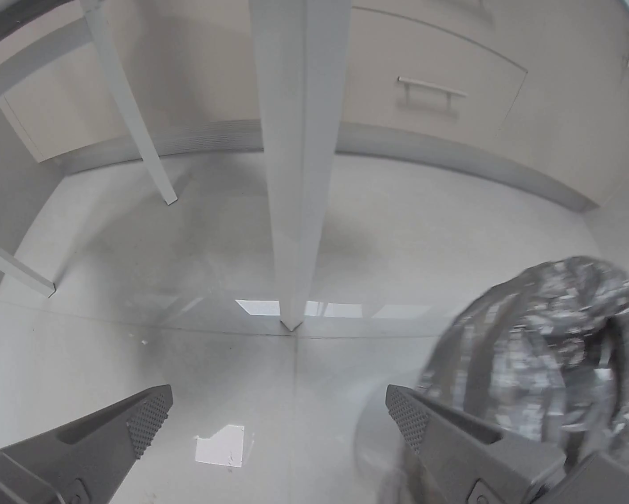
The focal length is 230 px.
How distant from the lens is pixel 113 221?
39.1 centimetres

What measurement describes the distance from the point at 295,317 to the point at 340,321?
9.2 centimetres

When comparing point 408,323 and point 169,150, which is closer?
point 408,323

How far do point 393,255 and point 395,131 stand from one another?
1.077 ft

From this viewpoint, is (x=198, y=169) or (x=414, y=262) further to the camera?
(x=198, y=169)

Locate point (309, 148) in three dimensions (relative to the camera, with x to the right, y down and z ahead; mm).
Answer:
(-1, -44, 95)

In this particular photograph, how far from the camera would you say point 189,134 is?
500 mm

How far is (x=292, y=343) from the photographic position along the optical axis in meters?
0.308

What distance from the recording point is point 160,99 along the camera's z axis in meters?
0.364

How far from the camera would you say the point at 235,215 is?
16.93 inches

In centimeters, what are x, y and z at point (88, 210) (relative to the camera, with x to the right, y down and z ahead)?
(-55.0, -12.1, 40.2)

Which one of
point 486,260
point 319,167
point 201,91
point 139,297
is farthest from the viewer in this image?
point 486,260

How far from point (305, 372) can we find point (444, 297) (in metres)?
0.275

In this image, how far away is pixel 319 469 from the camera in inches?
8.55

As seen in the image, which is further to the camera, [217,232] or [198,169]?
[198,169]

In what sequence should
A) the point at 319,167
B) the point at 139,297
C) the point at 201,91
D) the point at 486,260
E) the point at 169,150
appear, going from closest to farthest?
the point at 319,167
the point at 139,297
the point at 201,91
the point at 486,260
the point at 169,150

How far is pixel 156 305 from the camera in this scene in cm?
30.6

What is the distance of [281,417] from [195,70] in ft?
1.947

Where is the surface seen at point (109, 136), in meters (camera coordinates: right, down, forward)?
(-0.469, -0.295, 0.387)

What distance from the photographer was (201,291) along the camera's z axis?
0.332 metres

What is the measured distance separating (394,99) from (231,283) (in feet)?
1.548

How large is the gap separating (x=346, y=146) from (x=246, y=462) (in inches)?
26.41

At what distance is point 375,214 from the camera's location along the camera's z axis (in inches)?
18.59
